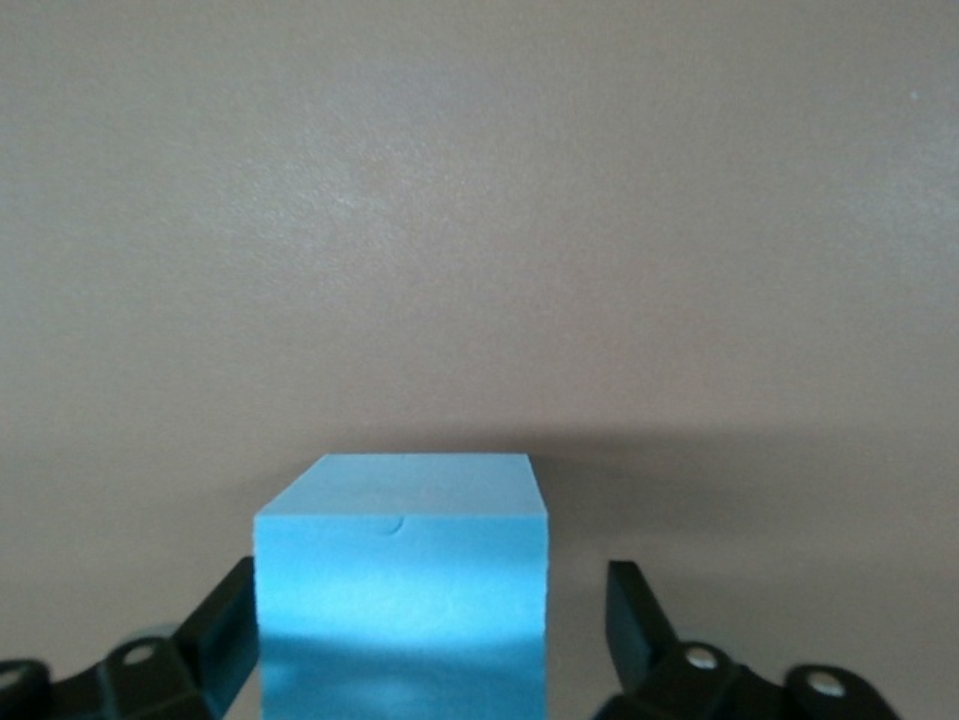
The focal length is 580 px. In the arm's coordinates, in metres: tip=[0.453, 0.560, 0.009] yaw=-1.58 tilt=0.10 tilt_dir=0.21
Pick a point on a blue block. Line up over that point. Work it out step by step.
Blue block: at (400, 563)
Spot straight below the gripper: (445, 573)
Gap right in the image ≈ -0.004 m
Gap up in the image ≈ 0.021 m
Image right, in the arm's axes = (cos(yaw), sin(yaw)) = (cos(-1.58), sin(-1.58)) = (-0.009, -1.000)
Image up, in the arm's axes = (-sin(yaw), cos(yaw)) = (1.000, -0.009)
Move = gap right × image right + gap up × image up = -0.004 × (-0.009, -1.000) + 0.021 × (1.000, -0.009) = (0.021, 0.004) m
Target = tip + move = (0.453, 0.560) + (0.021, 0.004) = (0.474, 0.564) m
Length of the move = √(0.021² + 0.004²) = 0.021 m
Lined up already (within 0.02 m)? 0.021 ≥ 0.02, so no
